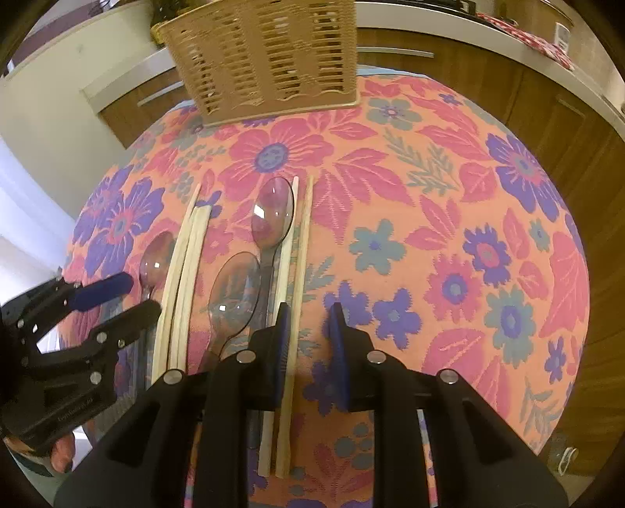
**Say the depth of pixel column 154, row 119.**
It's 41.7 cm away.

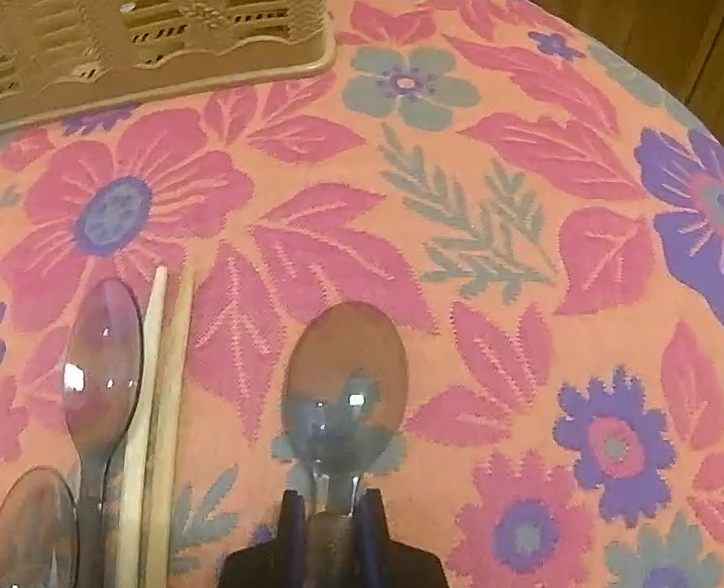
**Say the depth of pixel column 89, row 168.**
It's 19.0 cm away.

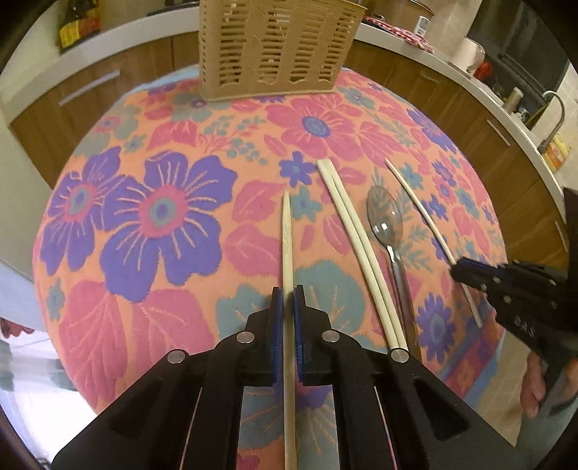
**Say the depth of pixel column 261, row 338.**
It's 7.7 cm away.

